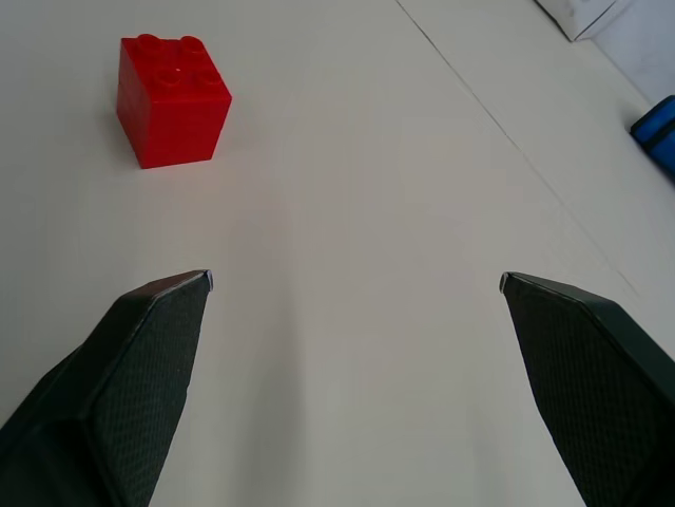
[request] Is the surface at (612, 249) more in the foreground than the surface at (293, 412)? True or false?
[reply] false
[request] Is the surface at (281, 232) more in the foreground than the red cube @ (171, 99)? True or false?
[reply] false
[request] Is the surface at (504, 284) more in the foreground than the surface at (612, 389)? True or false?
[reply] false
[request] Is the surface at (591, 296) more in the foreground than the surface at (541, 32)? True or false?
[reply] true
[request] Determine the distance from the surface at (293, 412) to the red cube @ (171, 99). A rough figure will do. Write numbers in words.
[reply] one hundred seventeen millimetres
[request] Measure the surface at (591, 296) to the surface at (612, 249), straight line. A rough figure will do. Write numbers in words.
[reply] two hundred ninety millimetres
